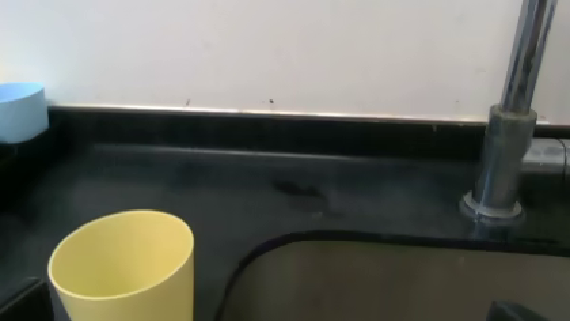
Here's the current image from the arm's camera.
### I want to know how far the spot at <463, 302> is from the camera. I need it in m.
0.362

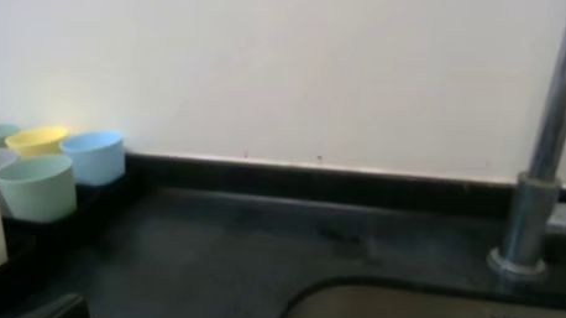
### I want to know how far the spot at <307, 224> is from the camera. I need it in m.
0.474

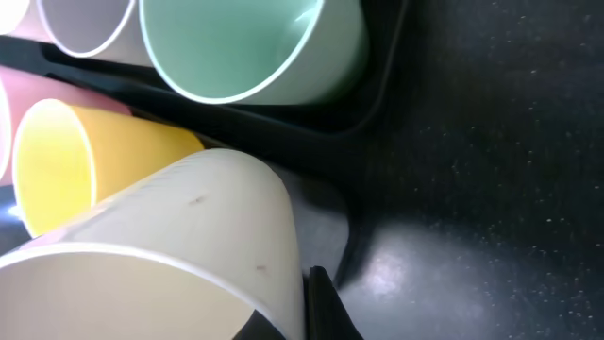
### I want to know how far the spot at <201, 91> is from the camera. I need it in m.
0.107

